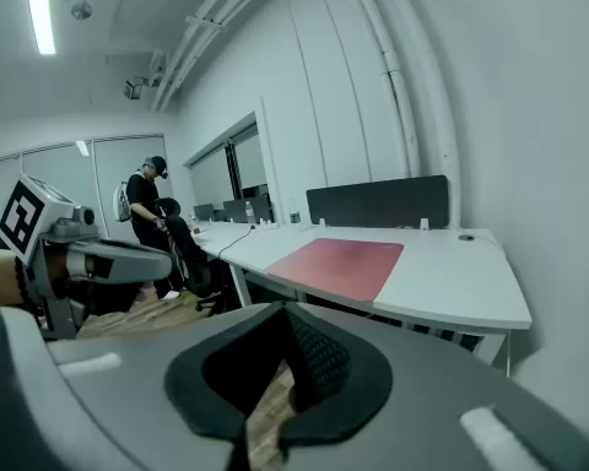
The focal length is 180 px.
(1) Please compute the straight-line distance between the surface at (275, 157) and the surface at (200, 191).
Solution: 6.6 ft.
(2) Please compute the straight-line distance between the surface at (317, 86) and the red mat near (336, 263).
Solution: 3.6 ft.
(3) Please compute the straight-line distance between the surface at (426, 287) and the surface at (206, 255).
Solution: 4.2 ft.
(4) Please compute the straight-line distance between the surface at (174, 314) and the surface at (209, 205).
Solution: 4.6 ft.
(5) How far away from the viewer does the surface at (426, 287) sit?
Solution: 1.4 ft.
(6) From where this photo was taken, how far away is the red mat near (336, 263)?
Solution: 2.3 ft.
